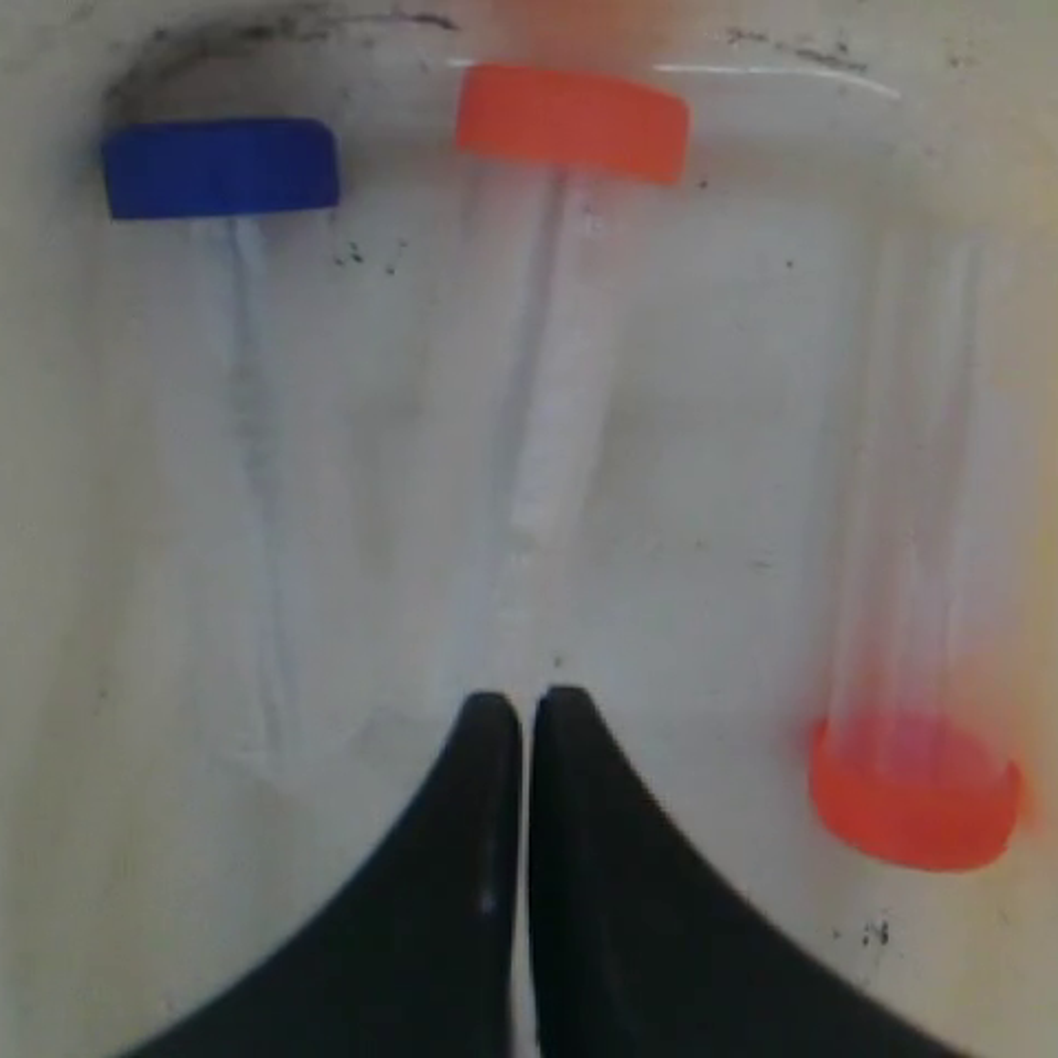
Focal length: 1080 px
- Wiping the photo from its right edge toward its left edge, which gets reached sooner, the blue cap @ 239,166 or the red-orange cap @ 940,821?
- the red-orange cap
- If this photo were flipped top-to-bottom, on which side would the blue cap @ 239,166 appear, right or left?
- left
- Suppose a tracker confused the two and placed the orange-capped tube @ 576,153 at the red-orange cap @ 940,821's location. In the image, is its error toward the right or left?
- right
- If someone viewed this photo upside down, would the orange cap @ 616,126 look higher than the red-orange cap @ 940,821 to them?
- no
